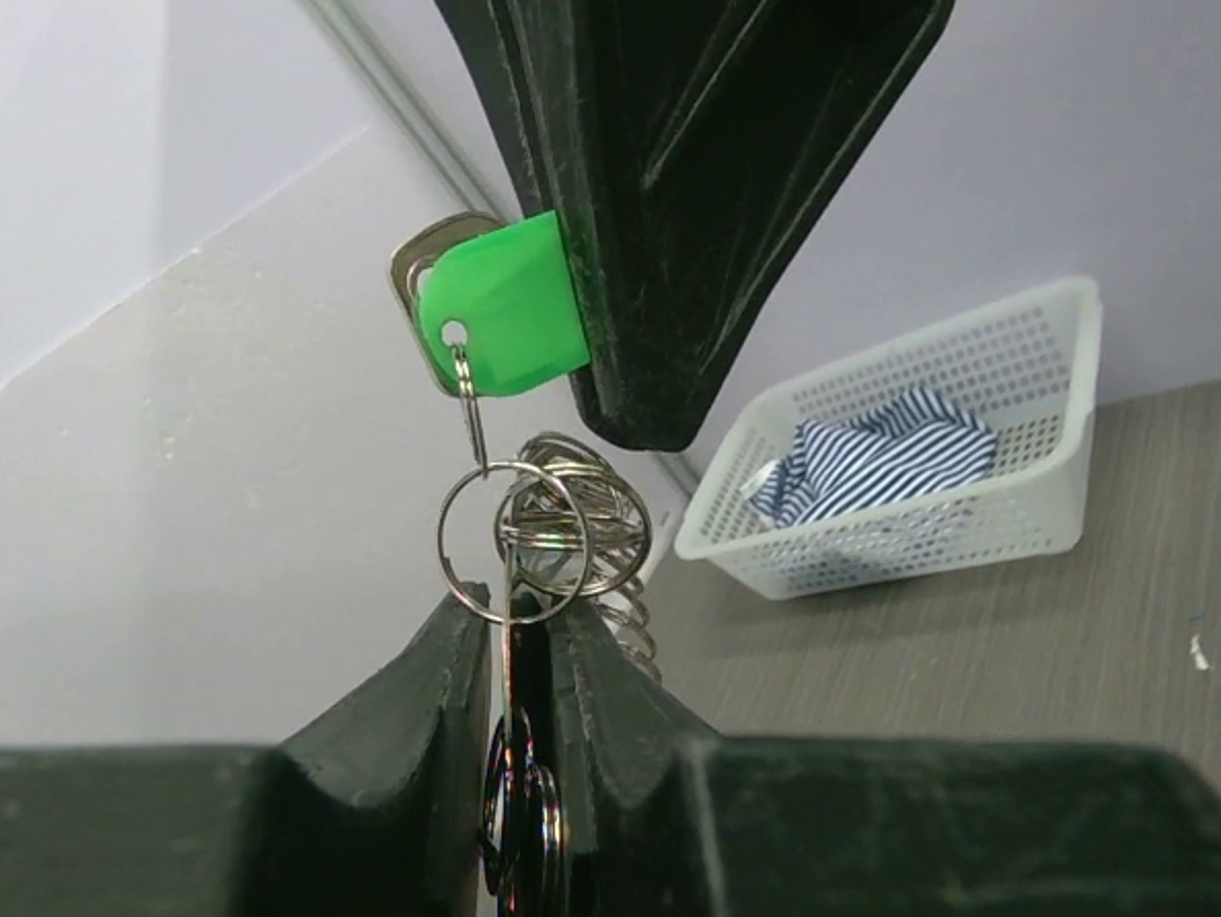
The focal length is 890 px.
| longest extent of the white basket at pixel 1006,358 (inches) | 13.6 |
| the green key at pixel 490,288 range from camera (inches) | 4.6 |
| the white basket at pixel 1006,358 depth (from camera) (inches) | 30.8 |
